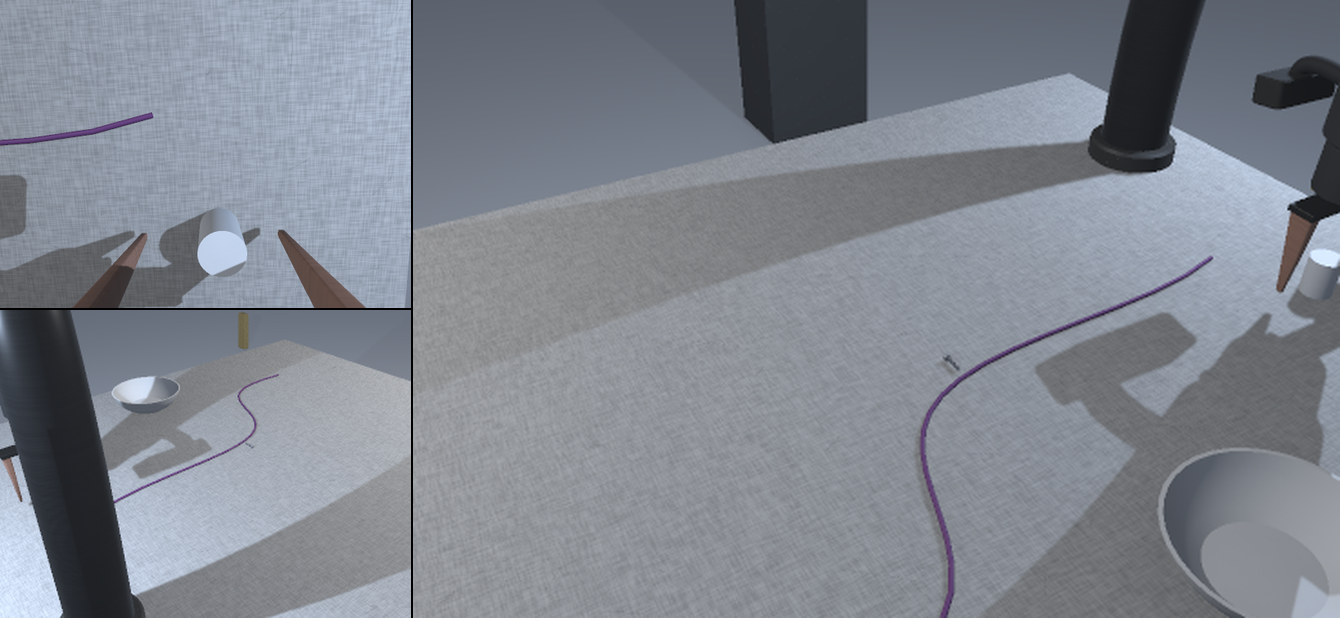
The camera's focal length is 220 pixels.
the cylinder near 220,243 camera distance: 118 mm
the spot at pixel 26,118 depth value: 144 mm
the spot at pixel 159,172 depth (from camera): 147 mm
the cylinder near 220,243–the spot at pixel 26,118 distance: 149 mm
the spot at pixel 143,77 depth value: 140 mm
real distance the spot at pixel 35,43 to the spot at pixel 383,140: 234 mm
